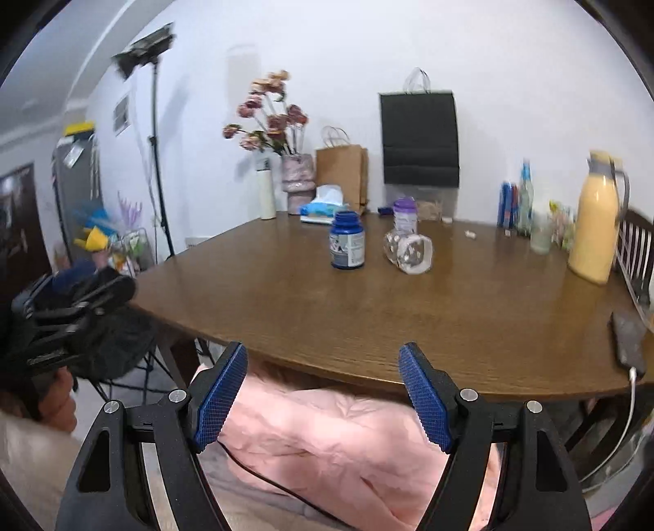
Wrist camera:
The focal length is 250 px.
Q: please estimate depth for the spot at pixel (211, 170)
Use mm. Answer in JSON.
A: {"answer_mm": 1159}
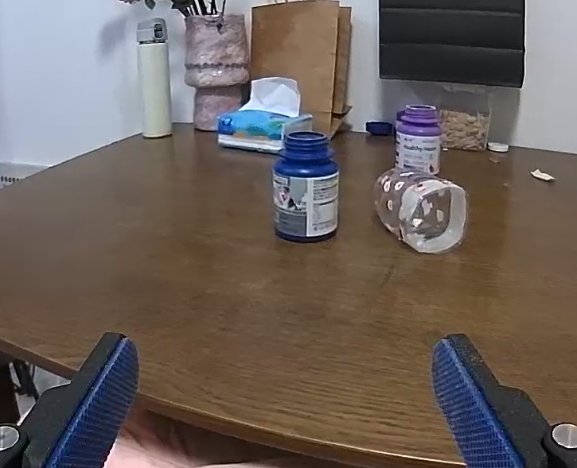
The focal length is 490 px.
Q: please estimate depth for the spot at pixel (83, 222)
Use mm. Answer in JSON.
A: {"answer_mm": 522}
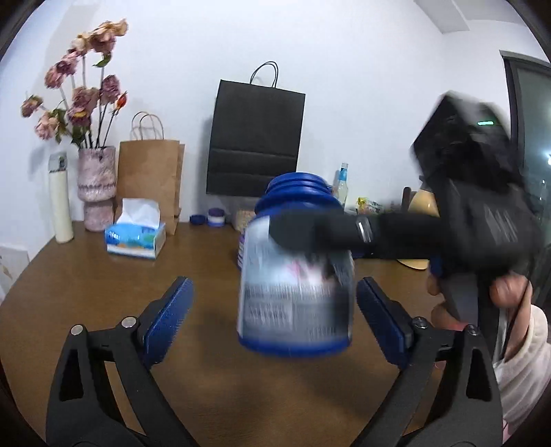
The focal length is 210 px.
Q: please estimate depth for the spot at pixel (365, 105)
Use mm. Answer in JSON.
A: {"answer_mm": 782}
